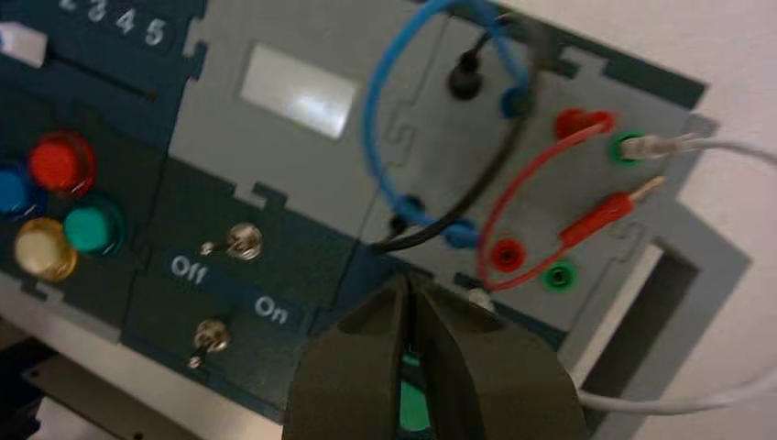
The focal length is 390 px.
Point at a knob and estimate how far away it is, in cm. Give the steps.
Location: (47, 257)
Edges: (28, 222), (58, 280)
Size in pixels = √((58 − 28)² + (280 − 222)²) = 65 px
Real size ≈ 3.3 cm
Depth = focal length × real size / size in pixels = 390 × 3.3 / 65 = 19.8 cm
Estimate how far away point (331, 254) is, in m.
0.178
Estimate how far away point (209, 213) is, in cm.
18.5
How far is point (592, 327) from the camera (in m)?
0.165
